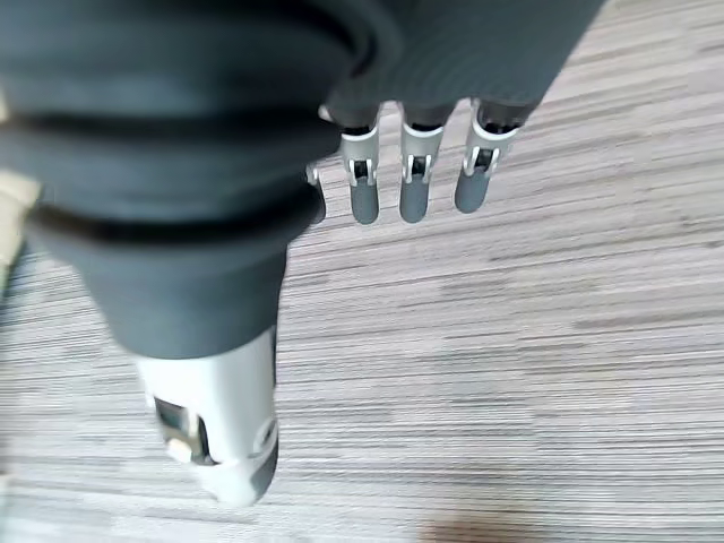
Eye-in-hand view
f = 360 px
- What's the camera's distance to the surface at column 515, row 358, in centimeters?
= 56.0
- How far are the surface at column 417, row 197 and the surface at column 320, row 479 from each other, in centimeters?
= 55.8
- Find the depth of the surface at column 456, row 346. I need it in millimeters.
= 593
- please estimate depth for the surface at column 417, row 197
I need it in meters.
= 0.161
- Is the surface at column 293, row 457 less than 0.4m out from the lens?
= Nope.
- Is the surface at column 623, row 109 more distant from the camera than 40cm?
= Yep.
